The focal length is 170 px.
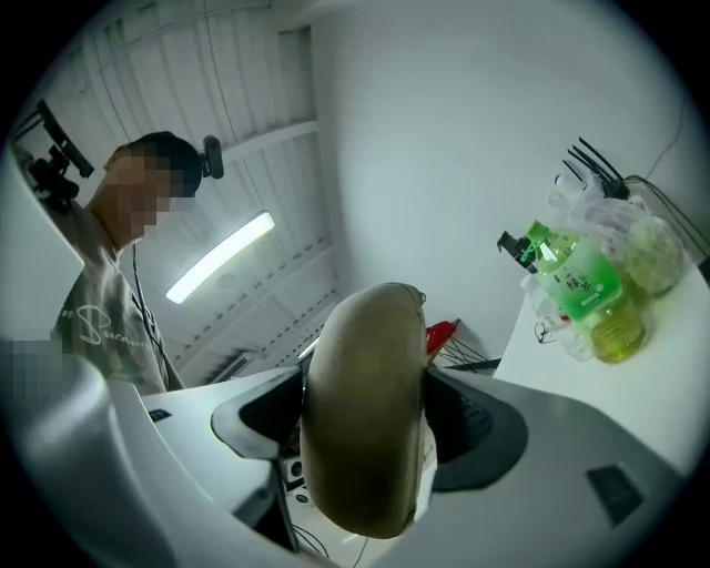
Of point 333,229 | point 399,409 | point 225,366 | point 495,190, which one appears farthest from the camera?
point 225,366

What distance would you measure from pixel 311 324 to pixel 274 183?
361.0 cm

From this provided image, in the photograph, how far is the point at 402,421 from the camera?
0.078 m

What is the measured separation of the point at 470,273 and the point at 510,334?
664 mm

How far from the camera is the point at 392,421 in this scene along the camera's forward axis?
0.251ft

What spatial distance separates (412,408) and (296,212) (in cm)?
226.4

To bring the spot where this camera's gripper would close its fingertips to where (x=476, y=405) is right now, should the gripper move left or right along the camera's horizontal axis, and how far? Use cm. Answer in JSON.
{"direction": "right", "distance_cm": 5.6}

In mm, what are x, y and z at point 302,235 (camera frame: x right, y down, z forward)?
(-811, -751, 2275)

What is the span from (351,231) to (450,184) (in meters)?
1.363

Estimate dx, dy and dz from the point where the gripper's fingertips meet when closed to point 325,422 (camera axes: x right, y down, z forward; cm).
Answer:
(-1.2, 2.3, -2.8)

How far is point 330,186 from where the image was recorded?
1.717m

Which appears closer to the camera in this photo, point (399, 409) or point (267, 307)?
point (399, 409)

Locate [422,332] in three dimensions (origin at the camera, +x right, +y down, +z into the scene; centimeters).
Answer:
(4.3, 3.0, 10.7)

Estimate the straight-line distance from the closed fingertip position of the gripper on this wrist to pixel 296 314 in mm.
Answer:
3810

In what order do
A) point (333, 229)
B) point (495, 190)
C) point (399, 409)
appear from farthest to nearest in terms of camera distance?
point (333, 229)
point (495, 190)
point (399, 409)

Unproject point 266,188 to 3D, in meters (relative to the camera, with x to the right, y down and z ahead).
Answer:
(-0.945, -1.029, 1.443)

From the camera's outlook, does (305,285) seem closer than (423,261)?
No

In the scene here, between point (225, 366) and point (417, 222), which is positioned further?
point (225, 366)

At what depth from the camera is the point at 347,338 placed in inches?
3.71

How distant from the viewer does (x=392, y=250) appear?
1.660 meters

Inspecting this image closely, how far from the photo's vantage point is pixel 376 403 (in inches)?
3.11

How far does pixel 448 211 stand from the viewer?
951 mm

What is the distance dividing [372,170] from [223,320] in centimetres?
267.9

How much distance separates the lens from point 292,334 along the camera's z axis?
384.2cm

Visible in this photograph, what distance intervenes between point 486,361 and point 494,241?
4.730ft

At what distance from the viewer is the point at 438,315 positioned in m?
1.752

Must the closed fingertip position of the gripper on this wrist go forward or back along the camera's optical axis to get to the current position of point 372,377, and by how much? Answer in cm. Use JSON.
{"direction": "back", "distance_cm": 2.2}
